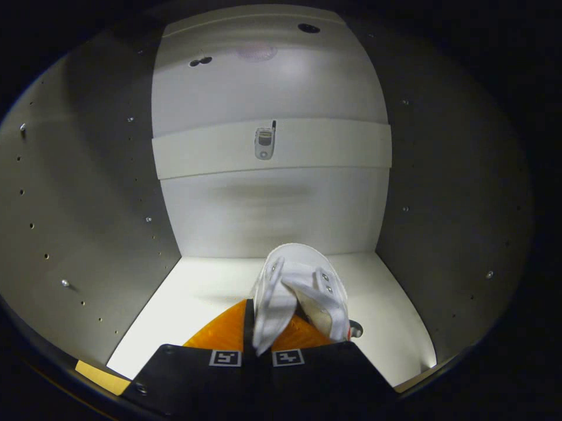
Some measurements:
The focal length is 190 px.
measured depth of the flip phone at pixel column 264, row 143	233 mm.
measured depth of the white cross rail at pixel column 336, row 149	237 mm.
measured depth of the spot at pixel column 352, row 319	179 mm.
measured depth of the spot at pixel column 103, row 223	135 mm.
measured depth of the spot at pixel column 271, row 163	244 mm.
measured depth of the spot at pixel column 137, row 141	187 mm.
